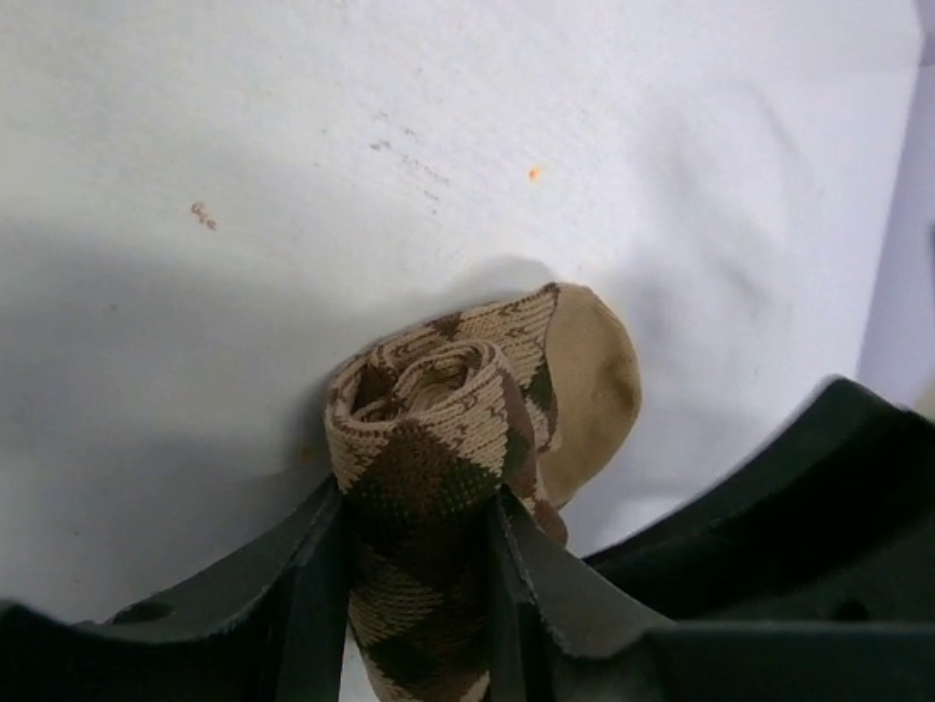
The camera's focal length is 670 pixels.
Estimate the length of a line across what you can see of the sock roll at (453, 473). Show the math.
Actual span ≈ 10.1 cm
Endpoints: (370, 677), (528, 292)
Span in the image = sqrt((528 - 370)^2 + (677 - 292)^2) = 416 px
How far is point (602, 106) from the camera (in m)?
0.219
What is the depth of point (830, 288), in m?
0.462
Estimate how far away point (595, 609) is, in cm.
7.9
